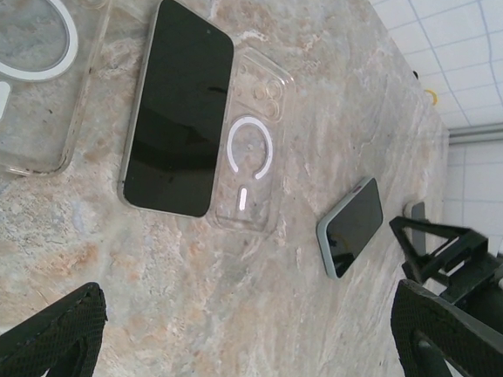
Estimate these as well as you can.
### Pick the farther one: the phone at pixel column 168, row 167 or the case at pixel column 248, row 184.
A: the phone B: the case
B

### Estimate the physical length of the phone at pixel column 168, row 167 from the picture.
A: 14.4 cm B: 8.2 cm C: 4.6 cm
A

